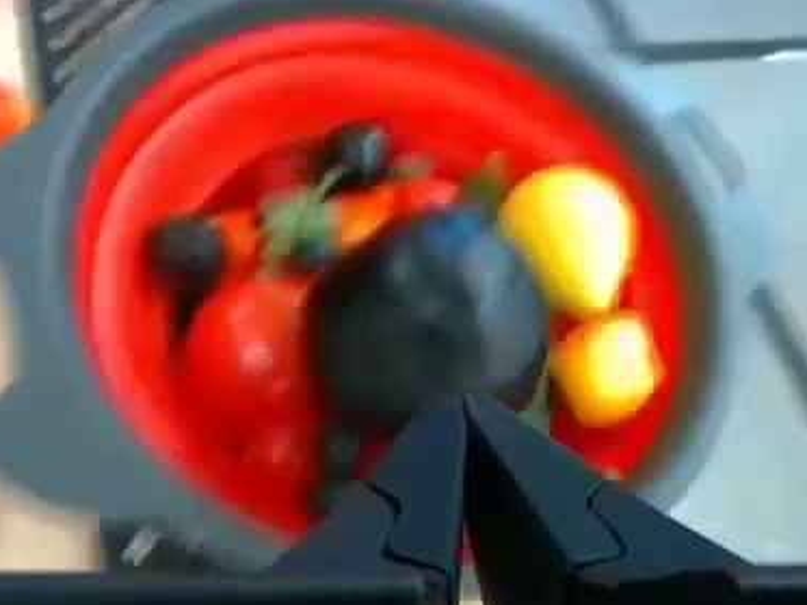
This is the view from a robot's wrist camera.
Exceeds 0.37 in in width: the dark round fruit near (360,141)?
Yes.
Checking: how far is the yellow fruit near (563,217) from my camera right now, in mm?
225 mm.
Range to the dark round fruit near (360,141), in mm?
237 mm.
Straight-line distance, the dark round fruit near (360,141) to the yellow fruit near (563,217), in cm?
7.2 cm.
